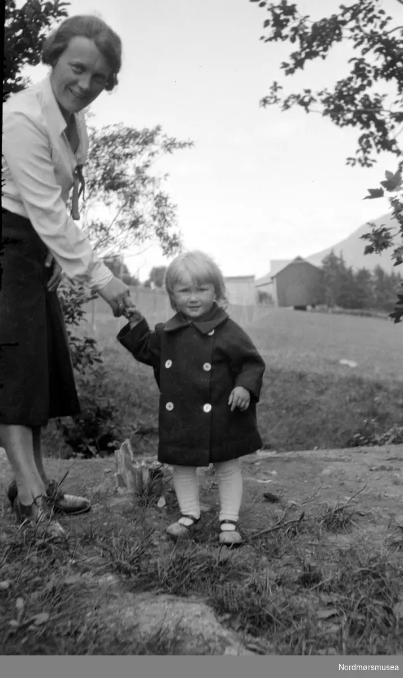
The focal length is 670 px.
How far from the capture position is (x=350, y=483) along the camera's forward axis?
151 inches

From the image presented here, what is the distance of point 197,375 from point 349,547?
0.96 meters

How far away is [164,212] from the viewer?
4352mm

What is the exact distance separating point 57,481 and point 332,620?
1.79 meters

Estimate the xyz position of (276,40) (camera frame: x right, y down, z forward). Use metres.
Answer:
(0.38, -1.52, 3.43)

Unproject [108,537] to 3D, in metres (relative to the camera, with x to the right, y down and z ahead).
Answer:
(-0.38, 0.80, 2.72)

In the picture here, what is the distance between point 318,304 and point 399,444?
1.38 metres

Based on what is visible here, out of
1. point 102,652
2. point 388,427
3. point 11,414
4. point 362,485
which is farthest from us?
point 388,427

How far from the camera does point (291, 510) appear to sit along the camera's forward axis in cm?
328

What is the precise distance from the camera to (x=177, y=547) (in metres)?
2.71

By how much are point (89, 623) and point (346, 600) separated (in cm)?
88

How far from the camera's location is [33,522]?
265cm

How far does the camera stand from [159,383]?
2938 mm

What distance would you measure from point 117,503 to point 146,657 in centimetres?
138

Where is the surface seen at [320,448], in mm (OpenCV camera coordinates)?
(1169, 1072, 6613)

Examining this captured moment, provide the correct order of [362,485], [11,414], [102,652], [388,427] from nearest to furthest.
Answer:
[102,652] → [11,414] → [362,485] → [388,427]

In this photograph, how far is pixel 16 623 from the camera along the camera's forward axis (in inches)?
78.5

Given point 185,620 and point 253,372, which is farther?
point 253,372

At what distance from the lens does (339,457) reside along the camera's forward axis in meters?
4.62

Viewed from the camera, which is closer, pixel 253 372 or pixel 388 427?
pixel 253 372

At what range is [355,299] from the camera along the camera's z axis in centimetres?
527

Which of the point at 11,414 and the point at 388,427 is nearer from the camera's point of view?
the point at 11,414

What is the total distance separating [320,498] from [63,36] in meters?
2.49
